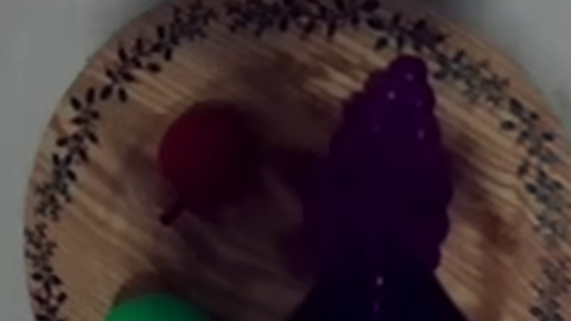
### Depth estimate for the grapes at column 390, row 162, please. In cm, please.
26.3 cm

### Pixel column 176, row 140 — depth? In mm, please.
292 mm

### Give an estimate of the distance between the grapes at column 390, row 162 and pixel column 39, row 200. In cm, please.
20.0 cm

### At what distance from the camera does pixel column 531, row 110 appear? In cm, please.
29.2 cm

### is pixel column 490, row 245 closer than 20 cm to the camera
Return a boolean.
False

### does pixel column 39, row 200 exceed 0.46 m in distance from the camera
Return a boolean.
False

